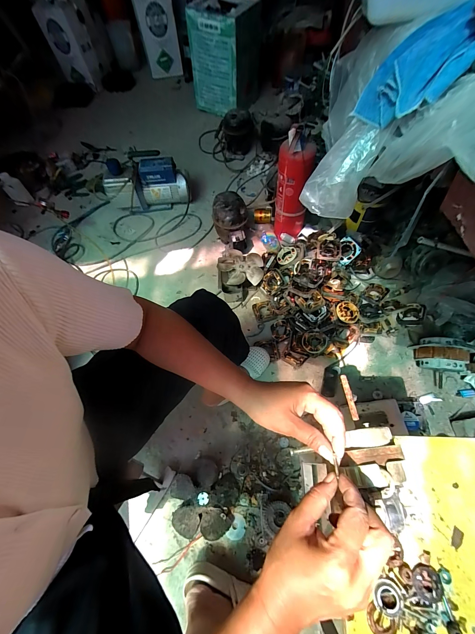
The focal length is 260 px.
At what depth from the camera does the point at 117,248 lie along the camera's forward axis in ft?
3.996

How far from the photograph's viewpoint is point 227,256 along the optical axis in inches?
44.46

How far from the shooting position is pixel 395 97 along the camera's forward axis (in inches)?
18.28

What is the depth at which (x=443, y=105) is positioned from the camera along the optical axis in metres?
0.393

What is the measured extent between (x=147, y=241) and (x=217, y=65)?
3.566ft

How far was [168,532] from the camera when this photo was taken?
2.157 ft

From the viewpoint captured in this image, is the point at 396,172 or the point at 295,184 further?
the point at 295,184

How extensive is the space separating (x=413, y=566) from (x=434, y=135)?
1.953 ft

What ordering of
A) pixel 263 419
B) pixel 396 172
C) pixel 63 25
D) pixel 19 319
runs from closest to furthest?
pixel 19 319 < pixel 263 419 < pixel 396 172 < pixel 63 25

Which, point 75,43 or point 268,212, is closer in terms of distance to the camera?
point 268,212

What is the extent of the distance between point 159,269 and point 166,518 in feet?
2.940

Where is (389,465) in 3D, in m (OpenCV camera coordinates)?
(0.180, 0.178, 0.288)

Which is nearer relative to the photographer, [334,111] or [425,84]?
[425,84]

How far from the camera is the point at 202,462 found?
0.724m

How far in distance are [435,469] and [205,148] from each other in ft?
5.956

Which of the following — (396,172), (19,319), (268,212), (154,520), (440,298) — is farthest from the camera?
(268,212)

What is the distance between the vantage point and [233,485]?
0.701 meters

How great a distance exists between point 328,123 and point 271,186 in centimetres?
51.3

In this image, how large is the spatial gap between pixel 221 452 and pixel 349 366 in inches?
20.29

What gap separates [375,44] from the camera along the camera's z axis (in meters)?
0.534

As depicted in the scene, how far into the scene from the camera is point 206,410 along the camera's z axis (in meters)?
0.828

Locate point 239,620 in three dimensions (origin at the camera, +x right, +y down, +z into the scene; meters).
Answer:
(0.002, 0.269, 0.208)

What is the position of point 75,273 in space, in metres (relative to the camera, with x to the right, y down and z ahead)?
(-0.170, -0.043, 0.276)
